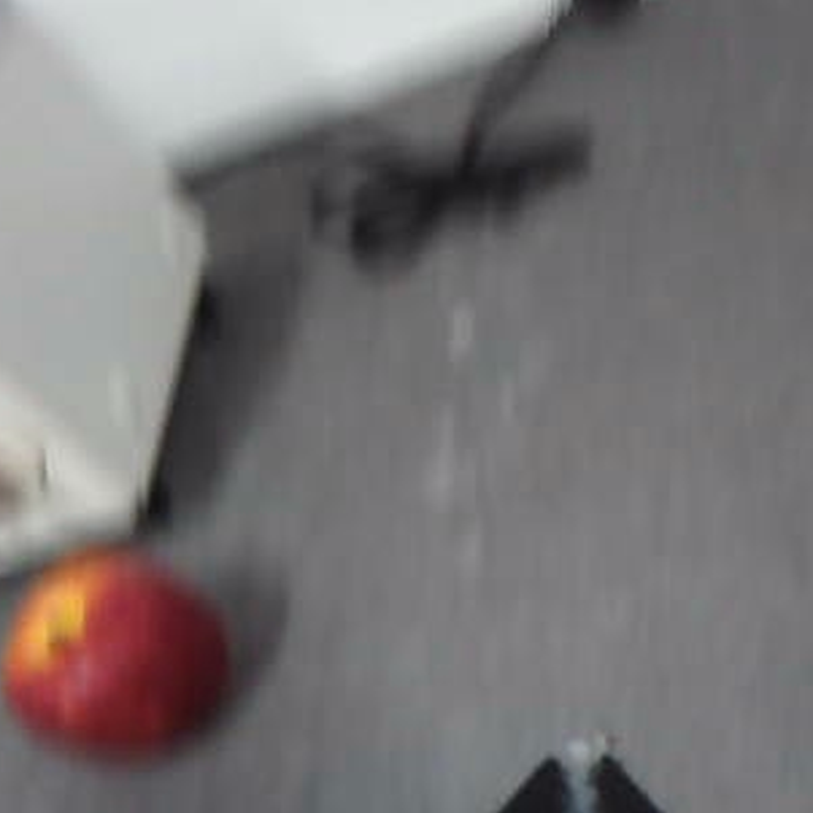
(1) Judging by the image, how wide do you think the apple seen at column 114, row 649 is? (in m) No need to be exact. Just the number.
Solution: 0.08
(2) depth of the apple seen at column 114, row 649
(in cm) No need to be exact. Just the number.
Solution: 42
